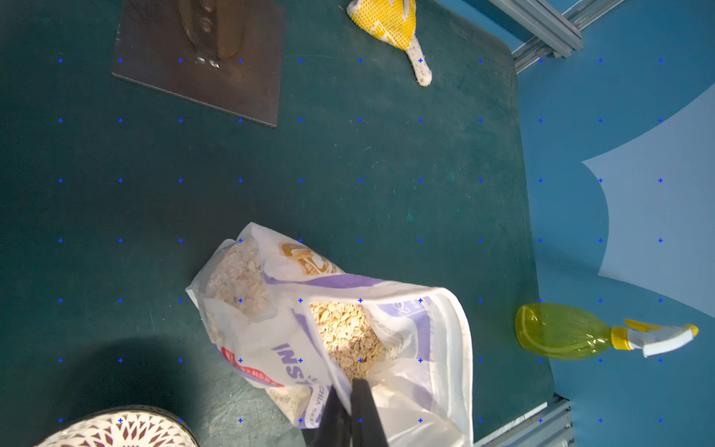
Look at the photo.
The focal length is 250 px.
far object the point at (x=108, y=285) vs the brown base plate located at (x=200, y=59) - the brown base plate located at (x=200, y=59)
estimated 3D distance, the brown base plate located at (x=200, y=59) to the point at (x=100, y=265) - 20 centimetres
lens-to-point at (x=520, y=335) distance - 46 centimetres
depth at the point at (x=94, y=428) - 16 centimetres
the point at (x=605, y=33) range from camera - 43 centimetres
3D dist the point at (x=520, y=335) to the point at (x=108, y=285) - 59 centimetres
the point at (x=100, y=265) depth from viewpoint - 20 centimetres
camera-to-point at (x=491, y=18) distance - 47 centimetres
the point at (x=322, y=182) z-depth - 30 centimetres
